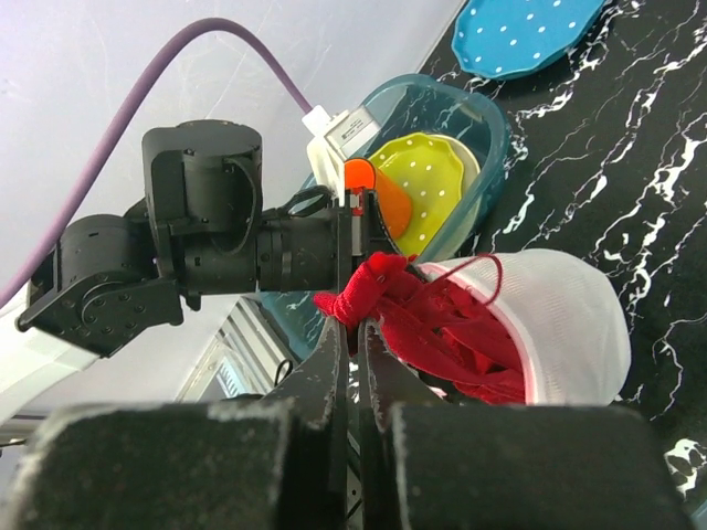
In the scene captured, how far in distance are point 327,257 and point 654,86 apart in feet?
1.29

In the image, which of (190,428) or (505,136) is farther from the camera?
(505,136)

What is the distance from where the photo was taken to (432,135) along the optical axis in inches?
22.81

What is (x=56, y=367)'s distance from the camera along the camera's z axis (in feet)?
0.88

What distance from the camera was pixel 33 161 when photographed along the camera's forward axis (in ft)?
1.65

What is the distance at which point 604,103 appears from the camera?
464 millimetres

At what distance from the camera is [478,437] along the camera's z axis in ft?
0.10

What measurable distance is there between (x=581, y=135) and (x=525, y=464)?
523 millimetres

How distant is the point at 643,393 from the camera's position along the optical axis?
363mm

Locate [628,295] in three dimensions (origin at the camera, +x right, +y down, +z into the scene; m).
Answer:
(0.248, 0.024, 0.394)

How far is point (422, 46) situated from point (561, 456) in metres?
0.76

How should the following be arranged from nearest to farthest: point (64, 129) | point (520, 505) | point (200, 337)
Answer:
point (520, 505), point (64, 129), point (200, 337)

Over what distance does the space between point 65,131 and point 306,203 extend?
36.7 cm

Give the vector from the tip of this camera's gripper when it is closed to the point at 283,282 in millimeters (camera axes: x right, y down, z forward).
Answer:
(-51, -11, 158)

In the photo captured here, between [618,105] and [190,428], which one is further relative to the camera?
[618,105]

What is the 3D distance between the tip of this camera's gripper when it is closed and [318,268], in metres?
0.16

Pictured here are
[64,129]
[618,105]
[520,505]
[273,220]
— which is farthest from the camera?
[64,129]

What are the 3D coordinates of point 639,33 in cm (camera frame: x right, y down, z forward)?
(30.6, -25.7, 46.5)

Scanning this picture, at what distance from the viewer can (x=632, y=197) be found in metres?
0.42

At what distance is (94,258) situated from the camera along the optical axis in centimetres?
25.8

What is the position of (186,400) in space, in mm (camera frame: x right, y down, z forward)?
(-307, 234, 770)

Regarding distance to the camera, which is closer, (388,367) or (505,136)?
(388,367)

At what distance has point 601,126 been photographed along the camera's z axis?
45.9 cm

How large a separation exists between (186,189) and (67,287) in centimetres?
8.7

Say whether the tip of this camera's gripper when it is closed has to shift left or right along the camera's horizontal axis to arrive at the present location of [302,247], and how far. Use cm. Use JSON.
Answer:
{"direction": "left", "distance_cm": 3.7}

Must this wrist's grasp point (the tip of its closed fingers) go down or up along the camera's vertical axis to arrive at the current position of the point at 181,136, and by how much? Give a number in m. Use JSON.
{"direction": "up", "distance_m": 0.097}

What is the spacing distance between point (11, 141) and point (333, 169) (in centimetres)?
41.8
